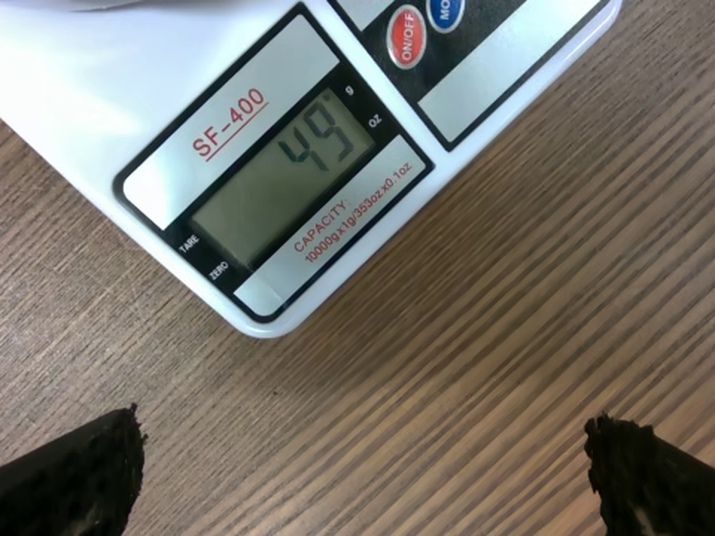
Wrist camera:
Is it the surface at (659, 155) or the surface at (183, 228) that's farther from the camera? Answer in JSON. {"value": "surface at (659, 155)"}
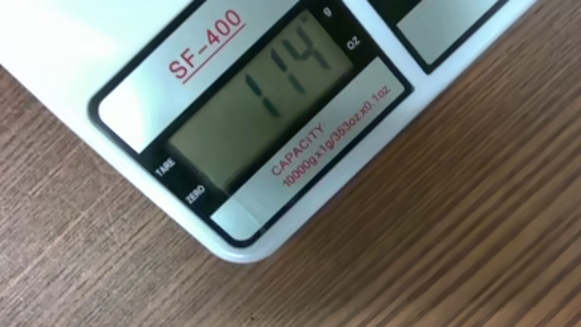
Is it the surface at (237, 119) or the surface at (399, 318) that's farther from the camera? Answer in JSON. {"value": "surface at (399, 318)"}
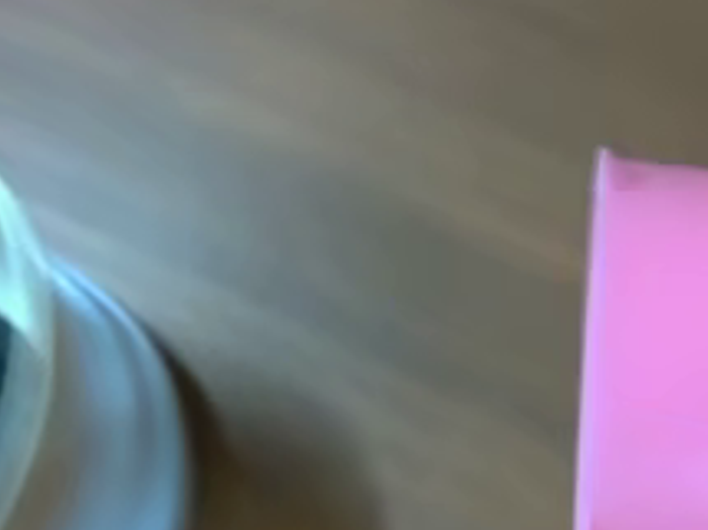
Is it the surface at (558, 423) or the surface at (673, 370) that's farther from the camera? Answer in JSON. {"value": "surface at (558, 423)"}
